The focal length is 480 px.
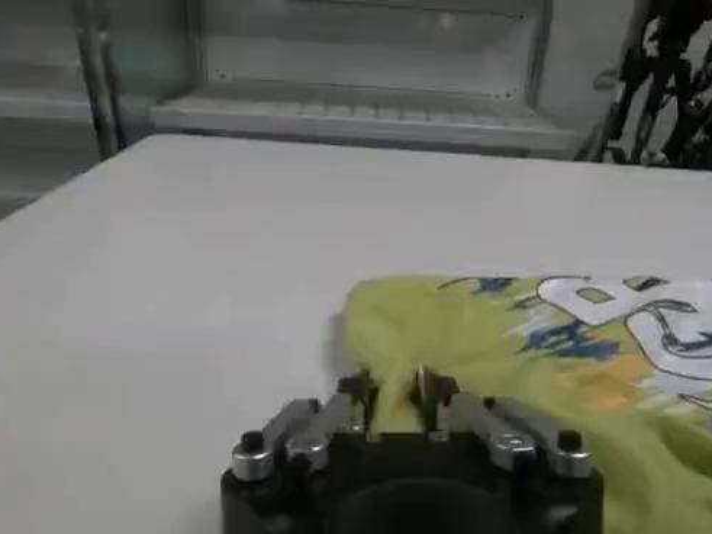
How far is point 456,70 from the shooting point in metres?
1.29

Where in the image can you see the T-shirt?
(569,363)

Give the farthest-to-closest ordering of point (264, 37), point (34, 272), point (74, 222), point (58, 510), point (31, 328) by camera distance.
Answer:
point (264, 37) → point (74, 222) → point (34, 272) → point (31, 328) → point (58, 510)

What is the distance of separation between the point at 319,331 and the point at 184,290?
0.09 meters

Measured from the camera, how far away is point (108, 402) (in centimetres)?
20.3

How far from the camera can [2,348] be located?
0.751 feet

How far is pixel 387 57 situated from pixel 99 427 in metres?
1.27

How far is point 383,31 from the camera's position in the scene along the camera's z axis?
4.118 feet

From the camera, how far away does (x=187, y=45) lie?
125.5cm

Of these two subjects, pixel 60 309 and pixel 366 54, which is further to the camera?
pixel 366 54

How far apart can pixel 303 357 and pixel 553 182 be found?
1.136ft

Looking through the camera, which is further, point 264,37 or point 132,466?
point 264,37

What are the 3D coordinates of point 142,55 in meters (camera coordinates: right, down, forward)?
(-0.441, -0.437, 1.000)

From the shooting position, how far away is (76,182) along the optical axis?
0.41m

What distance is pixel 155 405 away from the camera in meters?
0.20

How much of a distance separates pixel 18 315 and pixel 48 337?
30 millimetres

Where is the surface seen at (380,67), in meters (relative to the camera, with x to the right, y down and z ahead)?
(0.067, -0.533, 1.283)

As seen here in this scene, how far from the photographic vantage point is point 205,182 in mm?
424
